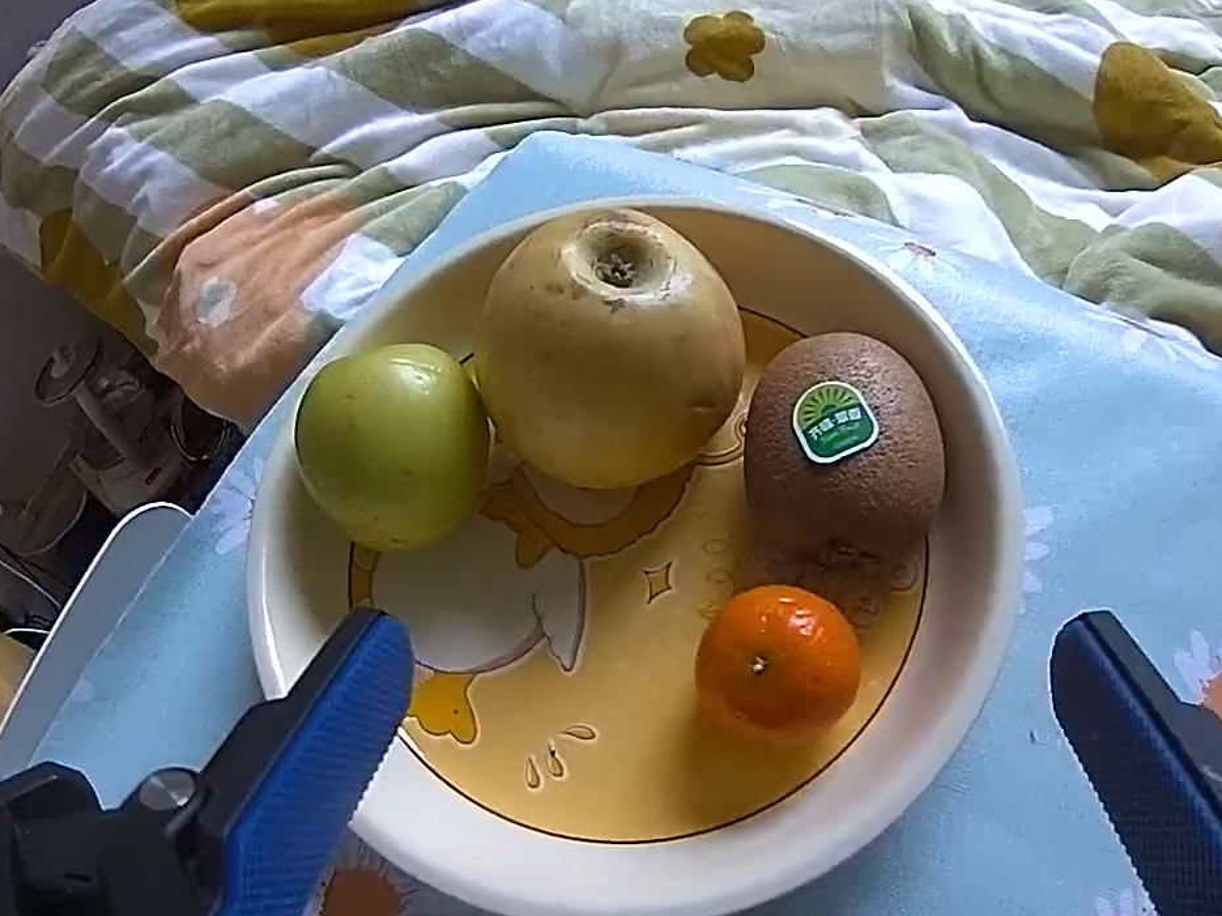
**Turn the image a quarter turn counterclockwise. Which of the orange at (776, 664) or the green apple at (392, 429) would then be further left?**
The green apple

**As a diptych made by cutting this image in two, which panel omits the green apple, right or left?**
Right

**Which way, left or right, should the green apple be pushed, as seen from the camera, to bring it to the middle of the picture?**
Right

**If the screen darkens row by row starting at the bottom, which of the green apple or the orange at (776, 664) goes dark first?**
The orange

